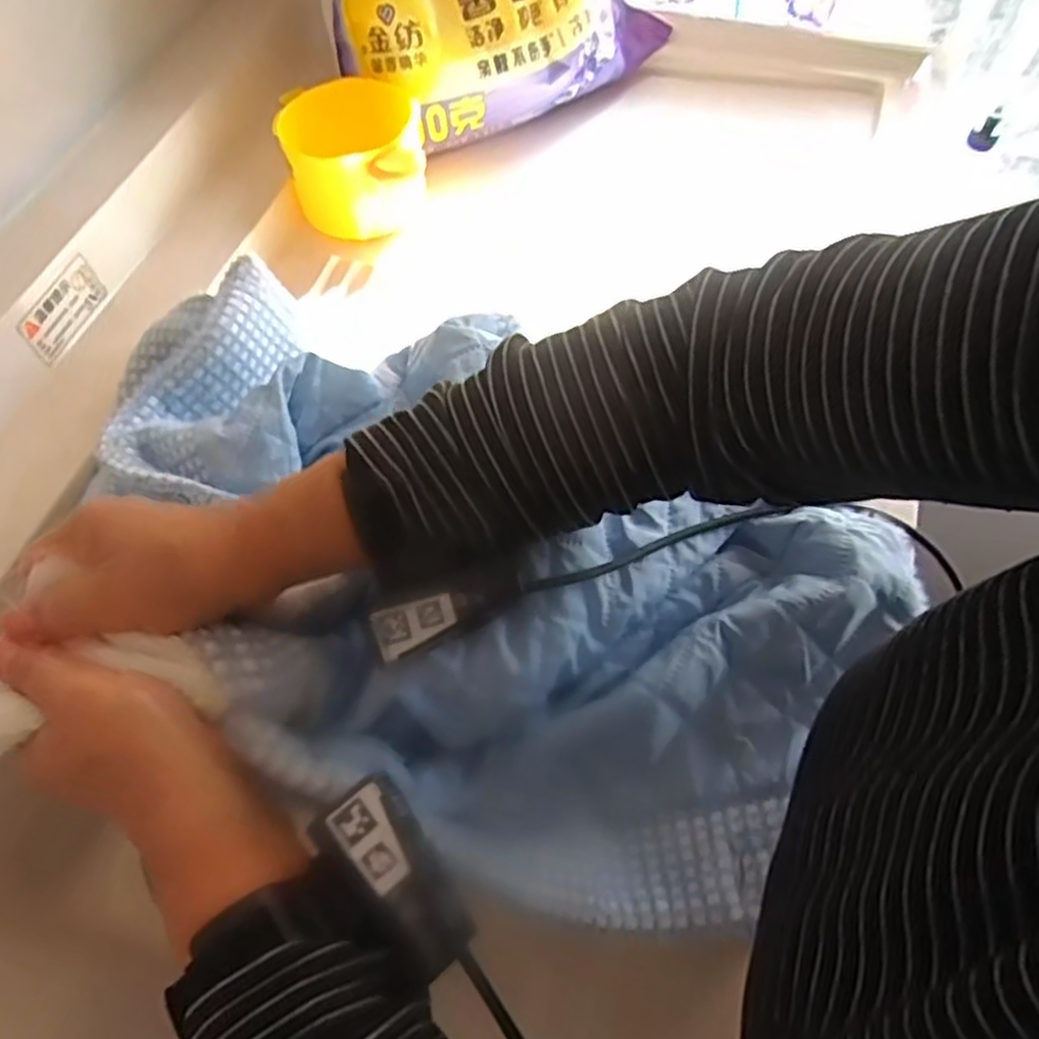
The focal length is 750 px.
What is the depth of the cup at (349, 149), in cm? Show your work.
Opposite edges: (349, 77), (349, 241)
Physical span ≈ 12.9 cm
Span in pixels = 241 - 77 = 164 px
Depth = focal length · physical span / span in pixels = 750 · 12.9 / 164 = 59.0 cm
